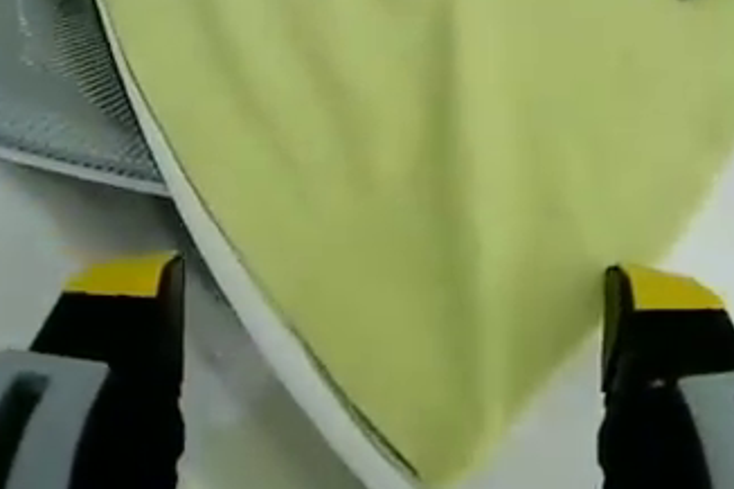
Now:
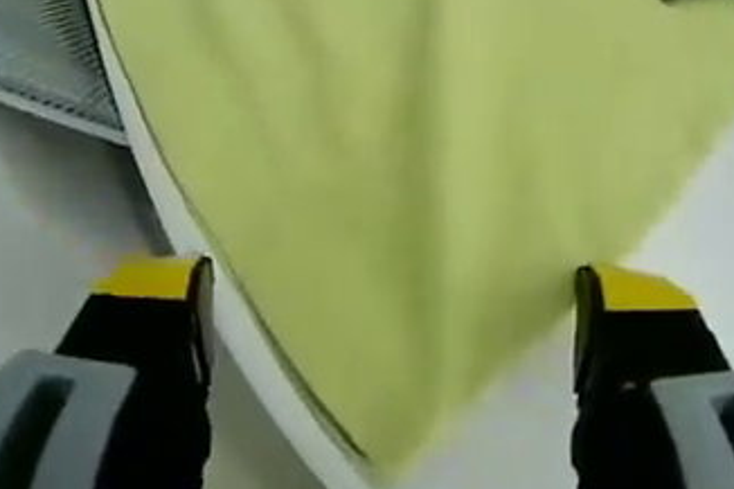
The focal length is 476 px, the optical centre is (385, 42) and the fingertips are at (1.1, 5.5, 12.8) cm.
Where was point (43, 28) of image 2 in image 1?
[75, 92]
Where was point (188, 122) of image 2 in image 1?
[221, 167]
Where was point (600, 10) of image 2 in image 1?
[613, 14]
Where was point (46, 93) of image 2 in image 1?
[85, 156]
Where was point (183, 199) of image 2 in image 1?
[226, 242]
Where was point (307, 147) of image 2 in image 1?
[336, 183]
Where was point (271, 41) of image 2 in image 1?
[294, 84]
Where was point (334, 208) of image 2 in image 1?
[368, 239]
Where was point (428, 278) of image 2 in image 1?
[462, 298]
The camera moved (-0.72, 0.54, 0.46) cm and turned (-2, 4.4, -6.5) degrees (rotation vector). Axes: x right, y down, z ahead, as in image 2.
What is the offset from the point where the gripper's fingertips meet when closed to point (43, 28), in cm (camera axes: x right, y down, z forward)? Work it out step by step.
In image 1: (75, 92)
Lens distortion: too large to triangulate
Depth by eye ~ 16.2 cm
Right of the camera ~ -14.3 cm
Down from the camera ~ -0.6 cm
Offset = (right, down, depth) - fingertips = (-14.3, -0.6, 16.2) - (1.1, 5.5, 12.8) = (-15.4, -6.1, 3.4) cm
If I closed now, would that point be between the fingertips? no
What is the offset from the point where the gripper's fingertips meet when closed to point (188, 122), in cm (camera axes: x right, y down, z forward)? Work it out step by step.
In image 1: (221, 167)
Lens distortion: too large to triangulate
Depth by eye ~ 15.1 cm
Right of the camera ~ -6.7 cm
Down from the camera ~ 2.8 cm
Offset = (right, down, depth) - fingertips = (-6.7, 2.8, 15.1) - (1.1, 5.5, 12.8) = (-7.8, -2.7, 2.3) cm
If I closed now, would that point be between the fingertips? no
